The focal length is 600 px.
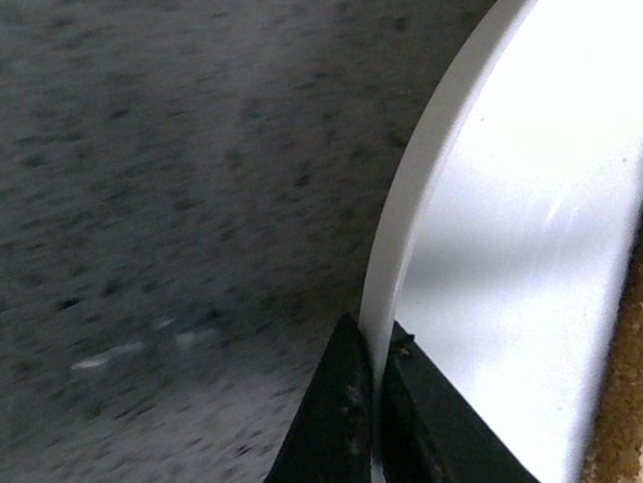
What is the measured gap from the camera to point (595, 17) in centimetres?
11.3

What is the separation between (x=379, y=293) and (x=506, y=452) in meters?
0.028

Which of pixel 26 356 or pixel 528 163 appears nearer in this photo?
pixel 26 356

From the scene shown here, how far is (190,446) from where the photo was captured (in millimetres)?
114

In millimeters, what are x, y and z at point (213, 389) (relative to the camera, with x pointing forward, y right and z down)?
(114, -21, 28)

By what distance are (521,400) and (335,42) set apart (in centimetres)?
8.4

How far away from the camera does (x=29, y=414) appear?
0.099m

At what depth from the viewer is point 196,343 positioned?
110 mm

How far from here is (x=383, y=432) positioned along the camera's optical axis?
83mm

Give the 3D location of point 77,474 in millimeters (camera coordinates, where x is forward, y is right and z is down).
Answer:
(105, -44, 42)

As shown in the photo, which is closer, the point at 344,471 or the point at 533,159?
the point at 344,471

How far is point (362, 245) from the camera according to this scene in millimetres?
121

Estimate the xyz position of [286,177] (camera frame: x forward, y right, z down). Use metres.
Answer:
(0.111, -0.007, -0.012)

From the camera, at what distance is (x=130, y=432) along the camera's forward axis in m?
0.108

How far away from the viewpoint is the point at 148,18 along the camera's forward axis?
0.307 feet

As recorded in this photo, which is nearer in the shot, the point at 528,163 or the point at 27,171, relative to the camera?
the point at 27,171

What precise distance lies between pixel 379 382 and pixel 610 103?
0.081m

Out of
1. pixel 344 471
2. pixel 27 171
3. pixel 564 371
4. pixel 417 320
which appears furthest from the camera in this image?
pixel 564 371

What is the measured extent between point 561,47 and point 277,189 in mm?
59

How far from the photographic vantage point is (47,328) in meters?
0.097

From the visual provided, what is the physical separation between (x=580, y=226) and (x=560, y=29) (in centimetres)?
4.2

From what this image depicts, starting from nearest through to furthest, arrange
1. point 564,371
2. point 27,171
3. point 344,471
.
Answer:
point 344,471 < point 27,171 < point 564,371
